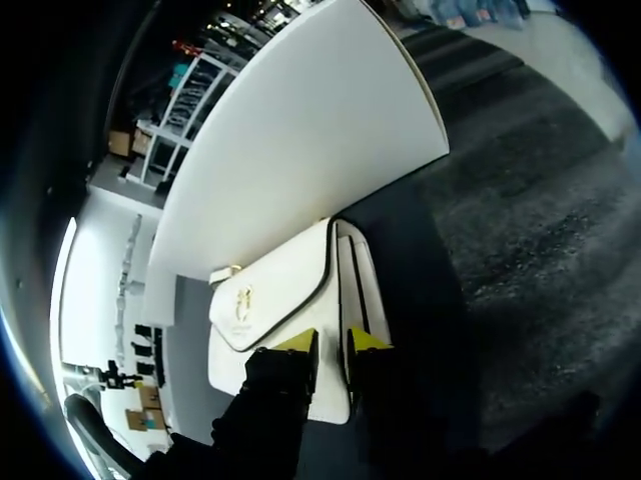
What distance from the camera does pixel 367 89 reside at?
0.329 ft

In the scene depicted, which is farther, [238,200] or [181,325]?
[181,325]

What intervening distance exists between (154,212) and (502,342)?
3973 millimetres

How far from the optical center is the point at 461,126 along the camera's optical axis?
0.140 m

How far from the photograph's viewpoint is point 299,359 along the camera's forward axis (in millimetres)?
78

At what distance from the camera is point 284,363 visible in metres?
0.075

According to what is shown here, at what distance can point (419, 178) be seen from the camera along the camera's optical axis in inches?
6.32

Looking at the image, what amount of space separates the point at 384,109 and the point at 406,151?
4.4 cm

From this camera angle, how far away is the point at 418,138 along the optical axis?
137mm

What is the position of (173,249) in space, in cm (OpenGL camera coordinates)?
(-20.0, -0.1, -21.7)

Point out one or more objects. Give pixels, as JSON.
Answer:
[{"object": "bag", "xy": [281, 301]}]

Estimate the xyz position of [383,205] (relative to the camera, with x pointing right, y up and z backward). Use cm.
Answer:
(4.5, 3.8, -17.8)

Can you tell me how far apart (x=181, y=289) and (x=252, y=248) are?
60.1cm

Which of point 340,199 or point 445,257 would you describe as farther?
point 340,199

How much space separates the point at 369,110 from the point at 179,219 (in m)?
0.197

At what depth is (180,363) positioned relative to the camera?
1.690 feet

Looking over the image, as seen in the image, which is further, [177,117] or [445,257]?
[177,117]

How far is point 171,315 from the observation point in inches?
25.62
